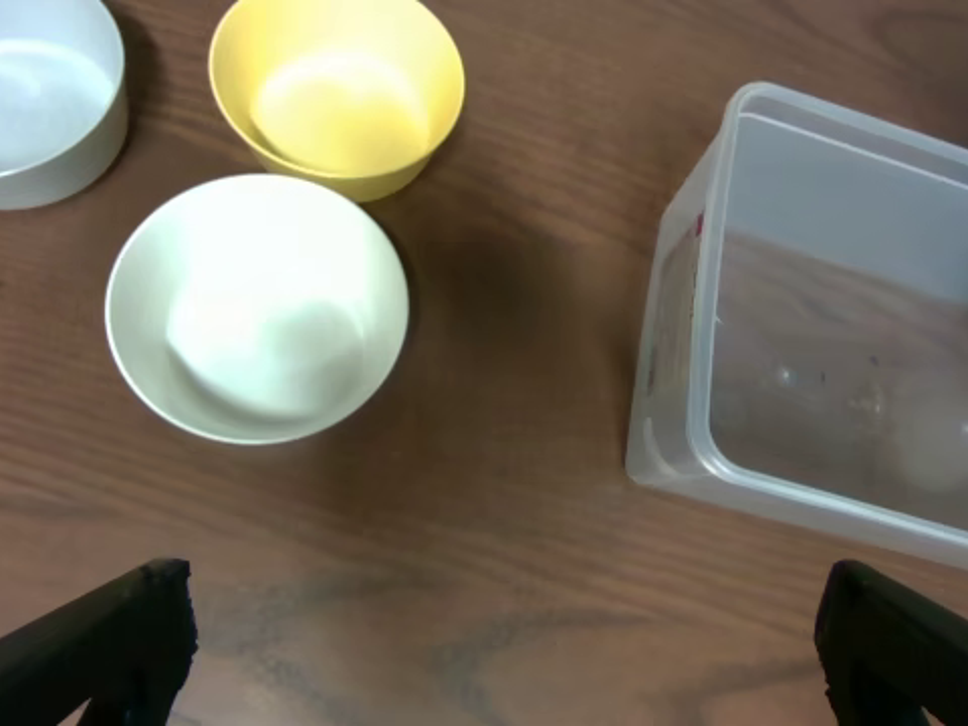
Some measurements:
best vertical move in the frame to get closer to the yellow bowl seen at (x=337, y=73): up
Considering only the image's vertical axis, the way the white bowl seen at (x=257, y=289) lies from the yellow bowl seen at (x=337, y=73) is down.
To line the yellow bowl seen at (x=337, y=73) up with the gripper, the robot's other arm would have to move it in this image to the right.
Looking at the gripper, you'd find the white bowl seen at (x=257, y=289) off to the left in this shot.
